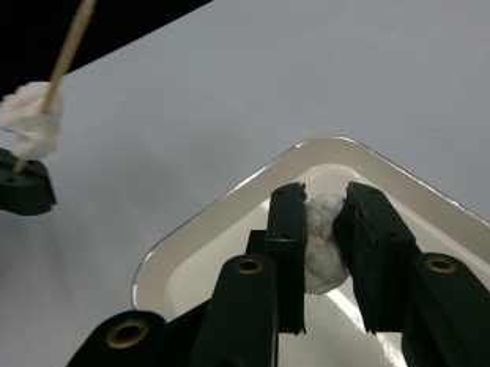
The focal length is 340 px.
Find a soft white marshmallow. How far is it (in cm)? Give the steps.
Pixel: (35, 125)
Edge pixels: (30, 84), (30, 159)
Span in the image = 159 - 84 = 75 px
True span ≈ 3.0 cm
Depth = focal length * true span / span in the image = 340 * 3.0 / 75 = 13.6 cm
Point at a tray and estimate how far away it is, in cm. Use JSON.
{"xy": [326, 161], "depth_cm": 21.8}
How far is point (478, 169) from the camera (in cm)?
19.5
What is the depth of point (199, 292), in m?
0.182
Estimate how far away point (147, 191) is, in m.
0.244
